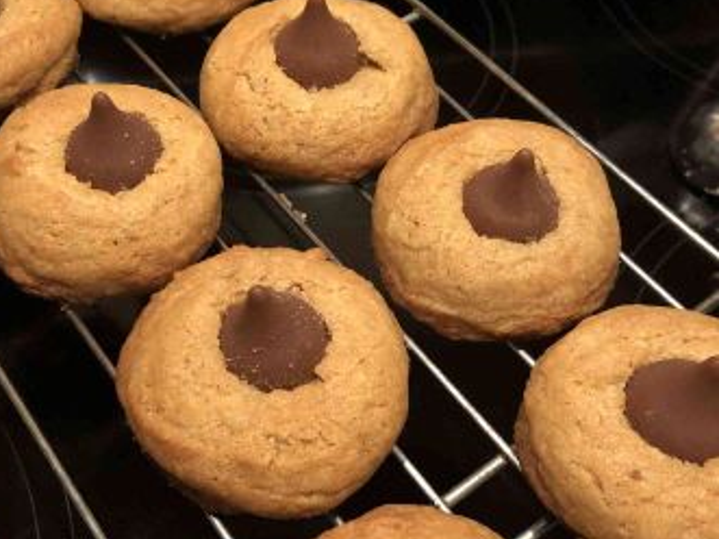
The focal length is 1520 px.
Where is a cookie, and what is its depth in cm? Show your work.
Pixel: (266, 381)
Opposite edges: (118, 368), (407, 394)
Apparent span = sqrt((407 - 118)**2 + (394 - 368)**2) = 290 px
Actual span ~ 5.4 cm
Distance = focal length * actual span / apparent span = 1520 * 5.4 / 290 = 28.3 cm
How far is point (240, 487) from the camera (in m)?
0.28
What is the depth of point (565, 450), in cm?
27.8
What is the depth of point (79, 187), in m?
0.31
